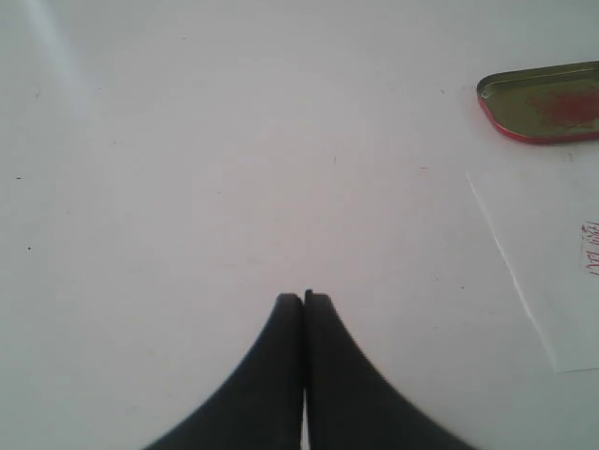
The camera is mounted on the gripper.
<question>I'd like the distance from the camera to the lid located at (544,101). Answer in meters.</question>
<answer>It's 0.364 m away.</answer>
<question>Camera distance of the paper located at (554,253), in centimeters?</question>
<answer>The depth is 27.1 cm.</answer>
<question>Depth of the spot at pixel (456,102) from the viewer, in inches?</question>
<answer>Roughly 14.7 in.</answer>
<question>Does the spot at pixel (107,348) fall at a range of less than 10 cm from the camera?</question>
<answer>no</answer>
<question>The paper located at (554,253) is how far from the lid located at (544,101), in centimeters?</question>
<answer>Around 15.3 cm, point to point.</answer>
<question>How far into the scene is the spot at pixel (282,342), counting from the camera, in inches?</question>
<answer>The spot at pixel (282,342) sits about 3.6 in away.</answer>
